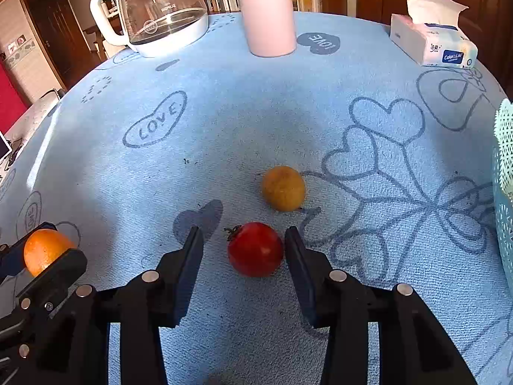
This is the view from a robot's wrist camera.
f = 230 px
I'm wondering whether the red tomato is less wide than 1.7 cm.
no
